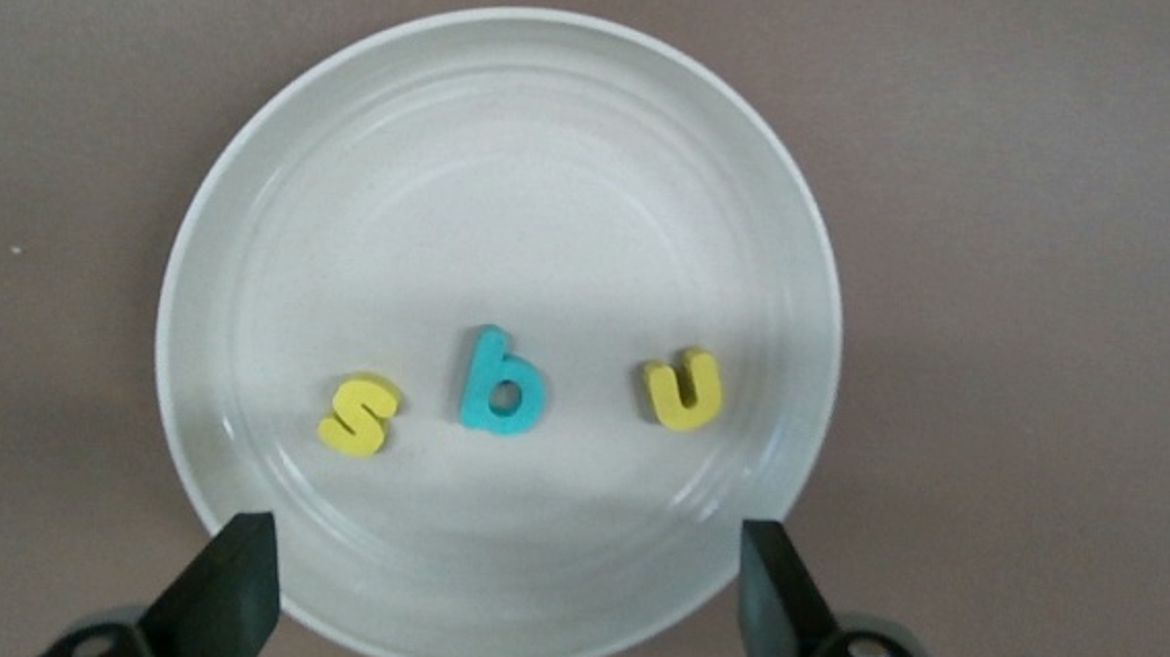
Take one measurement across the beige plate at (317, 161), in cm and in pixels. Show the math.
Real size: about 19.9 cm
Edge pixels: (276, 98), (727, 584)
Size in the image = sqrt((727 - 276)^2 + (584 - 98)^2) = 663 px
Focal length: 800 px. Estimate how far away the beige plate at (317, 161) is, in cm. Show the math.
Depth = focal length * real size / size in the image = 800 * 19.9 / 663 = 24.0 cm
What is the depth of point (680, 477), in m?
0.264
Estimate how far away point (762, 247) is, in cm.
25.1
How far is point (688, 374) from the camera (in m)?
0.259
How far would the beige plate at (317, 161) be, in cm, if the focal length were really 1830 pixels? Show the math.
Depth = focal length * real size / size in the image = 1830 * 19.9 / 663 = 54.9 cm
